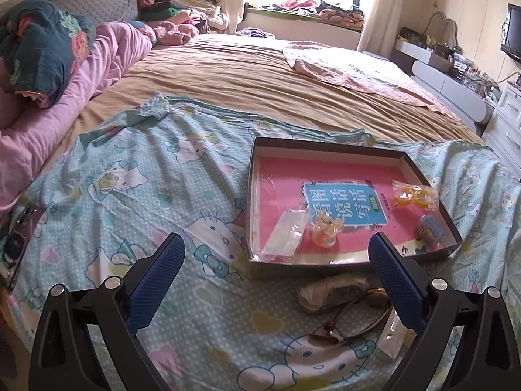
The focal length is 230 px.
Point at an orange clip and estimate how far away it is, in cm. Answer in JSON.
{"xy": [325, 230], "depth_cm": 25.3}
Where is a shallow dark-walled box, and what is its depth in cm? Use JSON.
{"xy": [323, 154], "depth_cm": 39.6}
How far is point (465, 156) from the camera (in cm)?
50.3
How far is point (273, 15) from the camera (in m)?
2.270
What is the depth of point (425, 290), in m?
0.062
